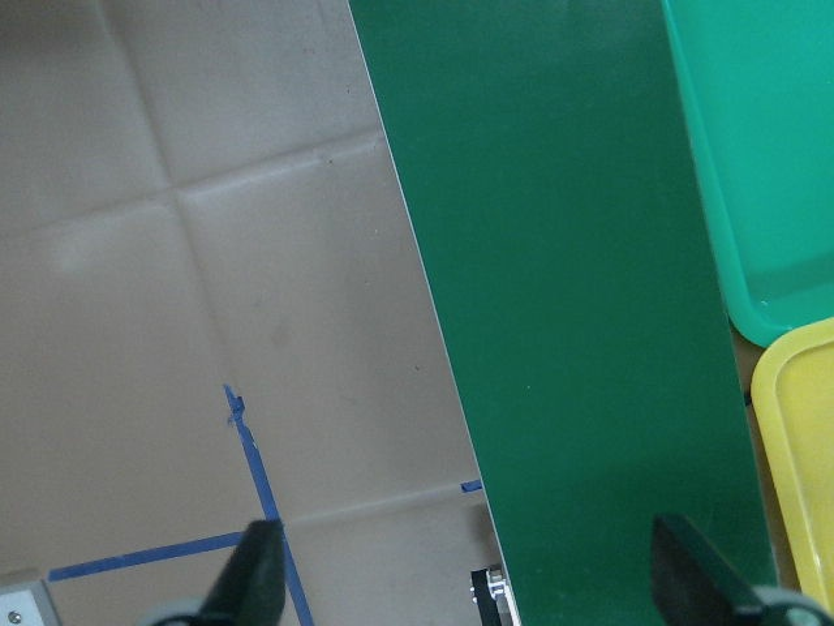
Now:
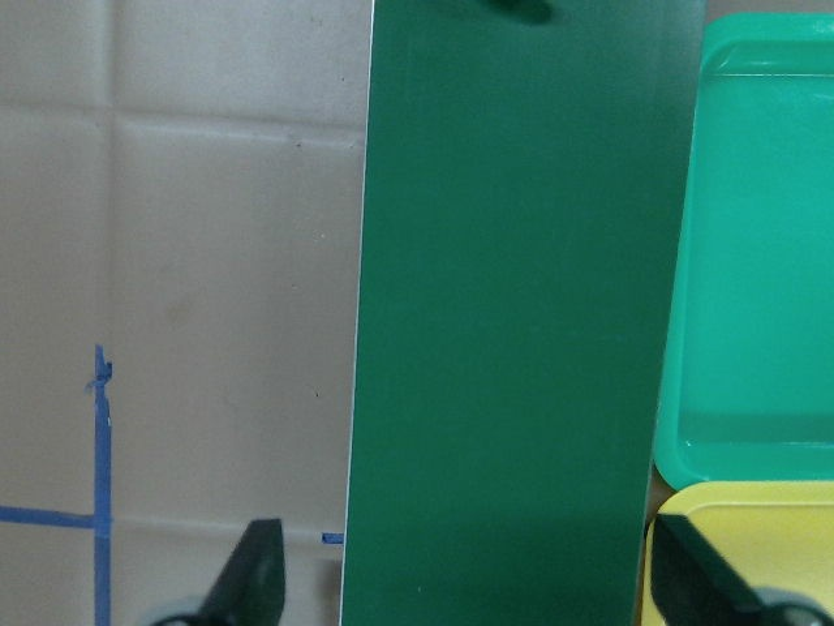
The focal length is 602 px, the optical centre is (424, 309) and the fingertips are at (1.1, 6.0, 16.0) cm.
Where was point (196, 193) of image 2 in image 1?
[261, 233]
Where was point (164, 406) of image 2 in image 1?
[295, 417]
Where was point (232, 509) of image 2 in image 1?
[378, 487]
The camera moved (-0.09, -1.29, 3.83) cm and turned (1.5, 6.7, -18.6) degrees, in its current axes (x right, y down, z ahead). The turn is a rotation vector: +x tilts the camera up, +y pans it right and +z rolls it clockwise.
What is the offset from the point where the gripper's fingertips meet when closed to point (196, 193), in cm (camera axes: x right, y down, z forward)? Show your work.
Same point in image 1: (261, 233)
Lens distortion: small
Without the rotation = (261, 233) rotated by (-1.5, -6.7, 18.6) degrees = (217, 185)
Parallax in x = 217 - 196 = 21 px
Pixels from centre = 217 - 424 = -207 px
Depth = (focal length * move right - pixels from centre * move ahead) / parallax = (602 * (-0.09) - (-207) * 3.83) / 21 = (-54.18 - (-792.81)) / 21 = 738.63 / 21 = 35.2 cm
Right of the camera = (x - centre x) * depth / focal length = (196 - 424) * 35.2 / 602 = -13.3 cm
Down from the camera = (y - centre y) * depth / focal length = (193 - 309) * 35.2 / 602 = -6.8 cm
Offset = (right, down, depth) - fingertips = (-13.3, -6.8, 35.2) - (1.1, 6.0, 16.0) = (-14.4, -12.8, 19.2) cm
Between the fingers? no
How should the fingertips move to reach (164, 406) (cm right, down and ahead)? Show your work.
Same point in image 1: (295, 417)
Lens distortion: small
Without the rotation = (295, 417) rotated by (-1.5, -6.7, 18.6) degrees = (188, 377)
Parallax in y = 377 - 406 = -29 px
Pixels from centre = 377 - 309 = 68 px
Depth = (focal length * move down - pixels from centre * move ahead) / parallax = (602 * (-1.29) - 68 * 3.83) / (-29) = (-776.58 - 260.44) / (-29) = -1037.02 / (-29) = 35.8 cm
Right of the camera = (x - centre x) * depth / focal length = (164 - 424) * 35.8 / 602 = -15.5 cm
Down from the camera = (y - centre y) * depth / focal length = (406 - 309) * 35.8 / 602 = 5.8 cm
Offset = (right, down, depth) - fingertips = (-15.5, 5.8, 35.8) - (1.1, 6.0, 16.0) = (-16.6, -0.2, 19.8) cm
Between the fingers? no
